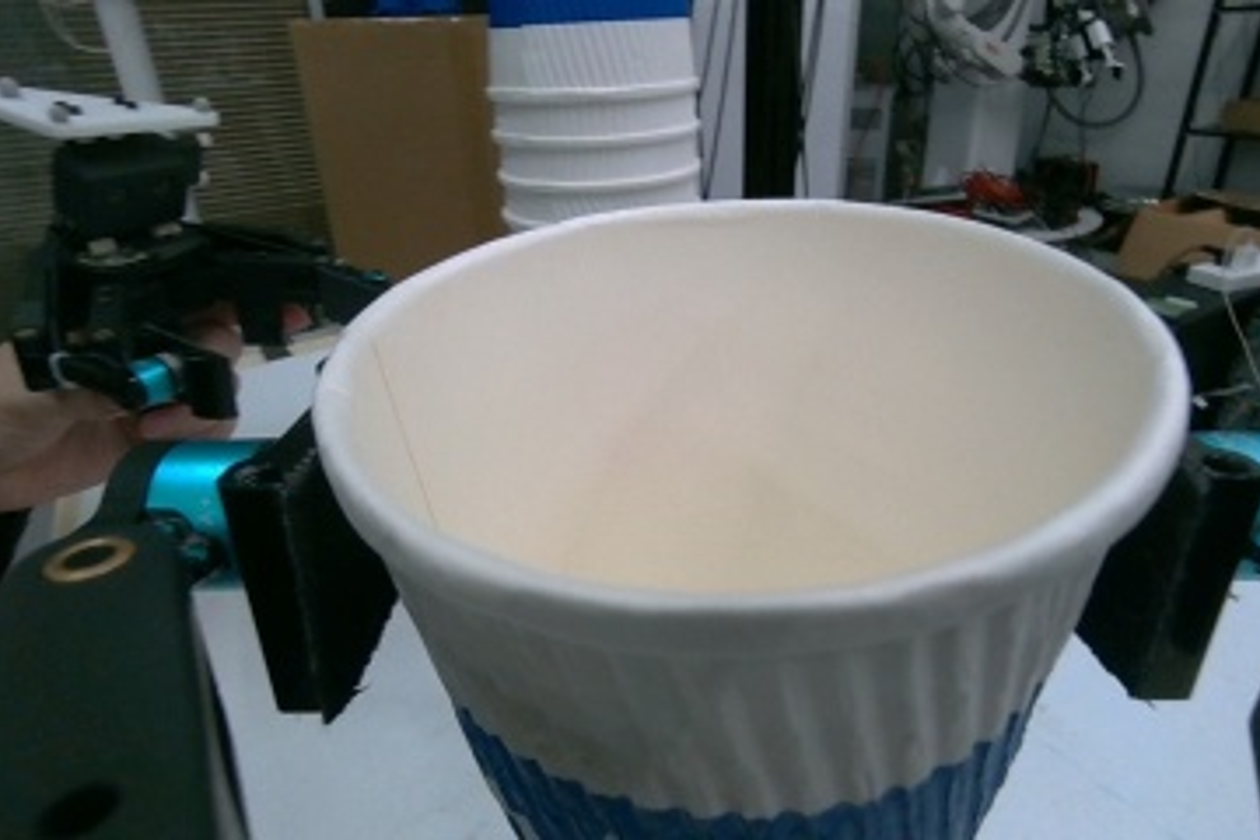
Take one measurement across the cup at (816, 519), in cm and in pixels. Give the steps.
Real size ≈ 5.8 cm
Edges: (351, 519), (1135, 519)
Size in the image = 1135 - 351 = 784 px
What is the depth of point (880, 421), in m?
0.108
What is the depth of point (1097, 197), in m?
3.013
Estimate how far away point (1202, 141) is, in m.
2.795
